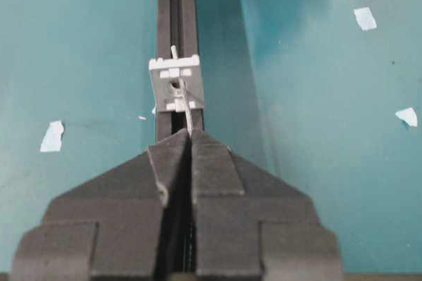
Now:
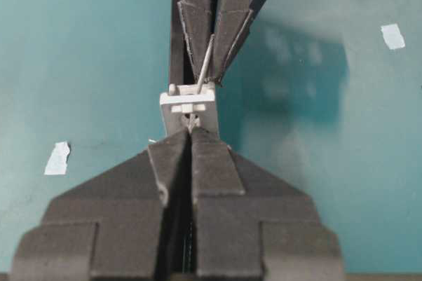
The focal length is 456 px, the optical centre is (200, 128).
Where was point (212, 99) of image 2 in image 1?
[197, 63]
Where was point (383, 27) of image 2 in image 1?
[355, 10]
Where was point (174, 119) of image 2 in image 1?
[163, 85]
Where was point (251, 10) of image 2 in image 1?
moved
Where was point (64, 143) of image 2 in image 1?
[58, 122]
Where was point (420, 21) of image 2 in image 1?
[390, 4]
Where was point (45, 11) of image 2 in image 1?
[36, 2]
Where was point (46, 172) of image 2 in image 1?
[42, 149]
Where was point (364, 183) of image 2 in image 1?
[341, 149]
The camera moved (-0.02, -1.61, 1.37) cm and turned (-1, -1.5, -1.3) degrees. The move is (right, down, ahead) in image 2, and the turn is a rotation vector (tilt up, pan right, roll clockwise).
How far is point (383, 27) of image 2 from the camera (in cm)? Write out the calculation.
Match in image 1: (355, 10)
Lens distortion: small
Corrected for the turn = (355, 10) rotated by (1, 1.5, 1.3) degrees = (372, 4)
Disparity in y = 4 - 27 = -23 px
Pixels from centre = 4 - 128 = -124 px
Depth = (focal length · move down - pixels from centre · move ahead) / disparity = (456 · (-1.61) - (-124) · 1.37) / (-23) = (-734.16 - (-169.88)) / (-23) = -564.28 / (-23) = 24.5 cm
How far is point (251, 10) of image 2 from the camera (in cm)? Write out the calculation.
Match in image 1: it moved, so can't triangulate
Depth ≈ 16.9 cm
